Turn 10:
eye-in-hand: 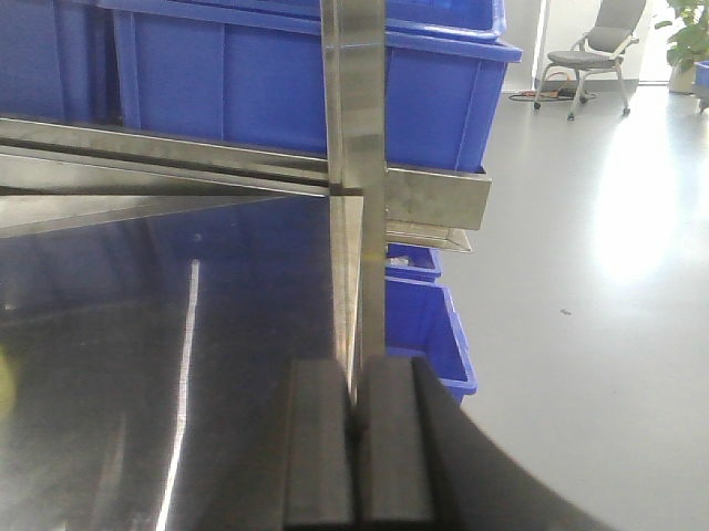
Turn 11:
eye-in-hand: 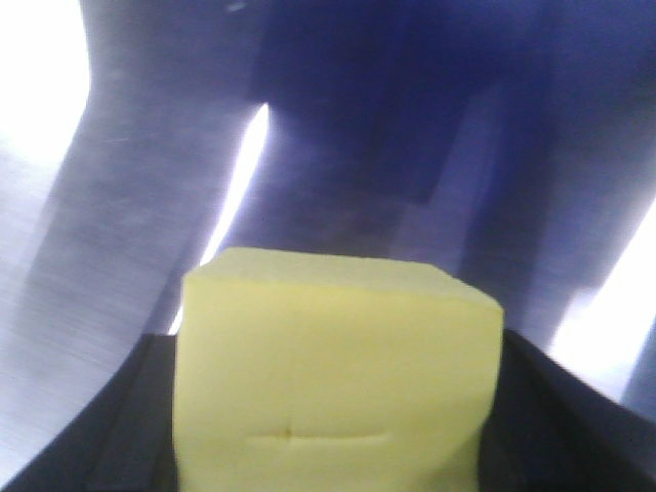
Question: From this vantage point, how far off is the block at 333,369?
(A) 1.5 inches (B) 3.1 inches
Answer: (B) 3.1 inches

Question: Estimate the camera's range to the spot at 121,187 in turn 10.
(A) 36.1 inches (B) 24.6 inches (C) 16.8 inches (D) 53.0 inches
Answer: (B) 24.6 inches

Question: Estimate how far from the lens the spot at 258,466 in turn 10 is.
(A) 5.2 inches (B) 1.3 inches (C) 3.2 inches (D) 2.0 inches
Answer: (C) 3.2 inches

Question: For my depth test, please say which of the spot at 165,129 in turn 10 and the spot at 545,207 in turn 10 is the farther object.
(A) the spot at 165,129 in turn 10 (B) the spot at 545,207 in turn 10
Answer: (B) the spot at 545,207 in turn 10

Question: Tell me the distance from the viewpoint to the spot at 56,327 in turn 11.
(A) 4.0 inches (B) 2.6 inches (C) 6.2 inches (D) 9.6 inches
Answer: (D) 9.6 inches

